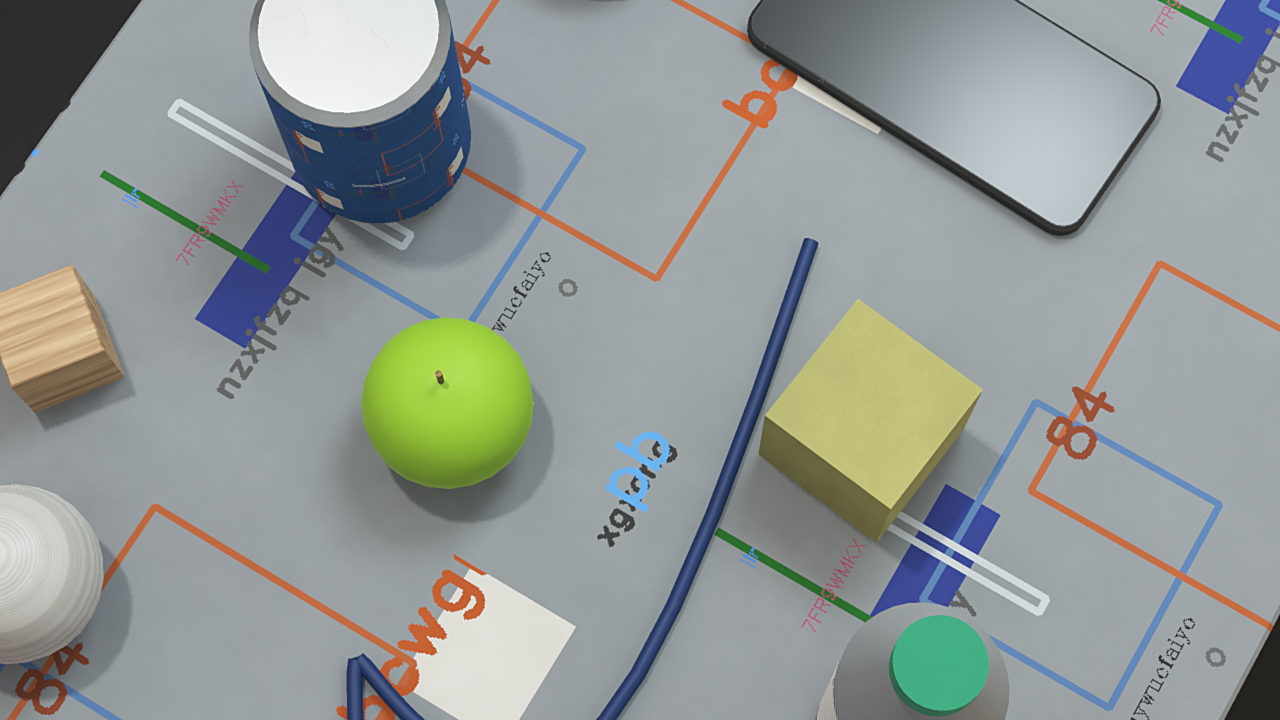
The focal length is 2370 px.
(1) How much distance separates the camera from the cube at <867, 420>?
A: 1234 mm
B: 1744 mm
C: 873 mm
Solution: C
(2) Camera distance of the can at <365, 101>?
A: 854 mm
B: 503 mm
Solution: A
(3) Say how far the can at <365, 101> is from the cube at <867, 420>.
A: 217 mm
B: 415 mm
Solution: A
